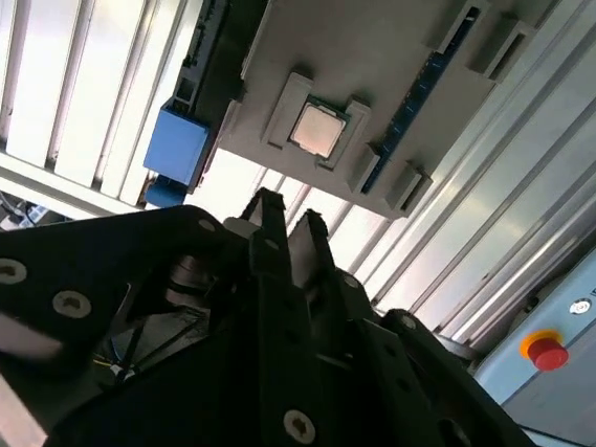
The span of the red button at pixel (548, 355) from edge to edge is 3cm.
The red button at pixel (548, 355) appears at a camera distance of 37cm.
